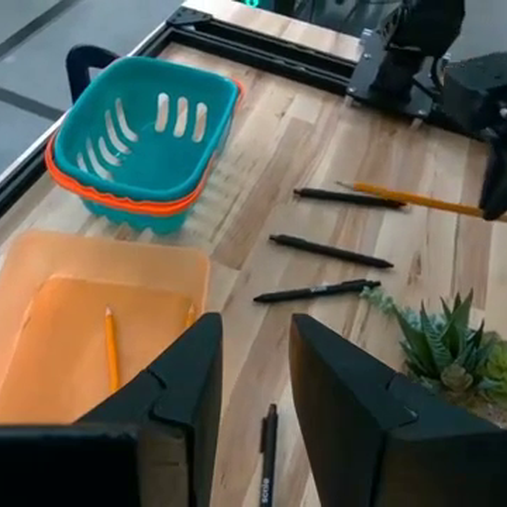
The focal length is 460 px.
**Align with the pen at (285, 240): left or right?**
Measured against the claw, the pen at (285, 240) lies right.

**Exercise: find the lateral displacement from the fingertips to the orange tray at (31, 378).**
For the fingers to line up with the orange tray, the hand should shift 185mm to the left.

**What is the remaining forward travel for the fingers to reach the pen at (285, 240)?**
The fingertips would come level with the pen at (285, 240) after a forward move of 409mm.

**Determine, in the wrist camera frame, whether the TCP must shift up or down to point straight at the orange tray.**
In my own camera frame, to point at the orange tray I have to go down.

**Tool tip moves 200mm along its heading. Still short of the orange tray afterwards?**
yep

